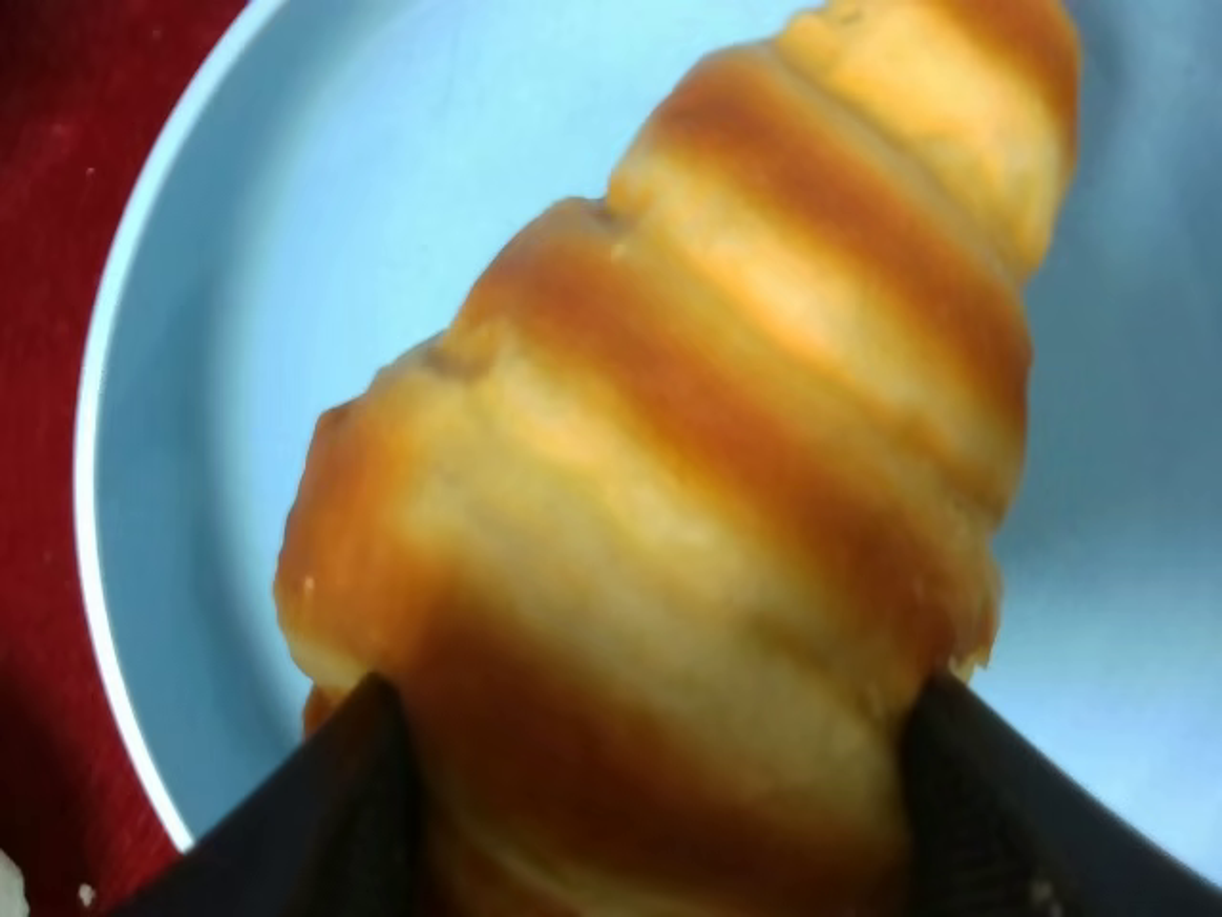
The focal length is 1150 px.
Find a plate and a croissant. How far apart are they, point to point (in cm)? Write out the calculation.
Plate: pixel (354, 151), depth ≈ 18.2 cm
Croissant: pixel (652, 530), depth ≈ 9.8 cm
Gap in the image plane ≈ 7.0 cm
Depth gap = 18.2 - 9.8 = 8.4 cm
Distance = sqrt(gap in the image plane^2 + depth gap^2) = sqrt(7.0^2 + 8.4^2) = 10.9 cm
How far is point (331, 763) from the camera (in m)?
0.089
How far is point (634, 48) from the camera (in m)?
0.183
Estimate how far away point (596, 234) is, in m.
0.111
